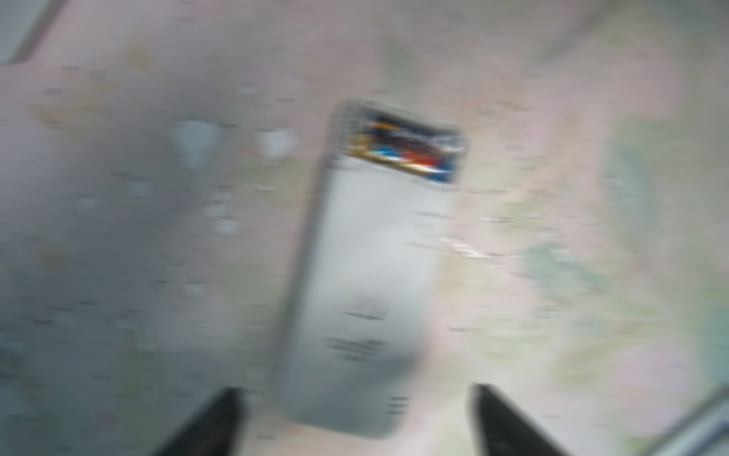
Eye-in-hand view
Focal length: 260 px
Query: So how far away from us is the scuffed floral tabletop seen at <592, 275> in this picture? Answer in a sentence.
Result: The scuffed floral tabletop seen at <592, 275> appears at a camera distance of 12.8 cm.
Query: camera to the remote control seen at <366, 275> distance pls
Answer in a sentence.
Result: The range from the camera to the remote control seen at <366, 275> is 10.5 cm.
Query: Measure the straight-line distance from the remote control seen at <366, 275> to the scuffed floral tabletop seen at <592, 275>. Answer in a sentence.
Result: A straight line from the remote control seen at <366, 275> to the scuffed floral tabletop seen at <592, 275> would be 11.7 cm long.
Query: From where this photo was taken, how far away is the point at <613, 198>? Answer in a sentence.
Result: The distance from the camera to the point at <613, 198> is 12.7 cm.
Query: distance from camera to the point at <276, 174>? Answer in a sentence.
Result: The scene depth at the point at <276, 174> is 11.7 cm.
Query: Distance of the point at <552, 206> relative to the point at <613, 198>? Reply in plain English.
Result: Straight-line distance, the point at <613, 198> to the point at <552, 206>: 3.2 cm.
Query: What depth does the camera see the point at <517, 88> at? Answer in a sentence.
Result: In camera coordinates, the point at <517, 88> has a depth of 12.1 cm.
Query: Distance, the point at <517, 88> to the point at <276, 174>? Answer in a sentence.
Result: Taking depth into account, the point at <517, 88> and the point at <276, 174> are 12.0 cm apart.
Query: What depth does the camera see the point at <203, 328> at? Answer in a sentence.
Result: In this image, the depth of the point at <203, 328> is roughly 11.8 cm.
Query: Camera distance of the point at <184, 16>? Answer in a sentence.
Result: The point at <184, 16> has a depth from the camera of 11.2 cm.
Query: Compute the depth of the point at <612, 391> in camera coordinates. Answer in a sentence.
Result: From the lens, the point at <612, 391> is about 13.1 cm away.
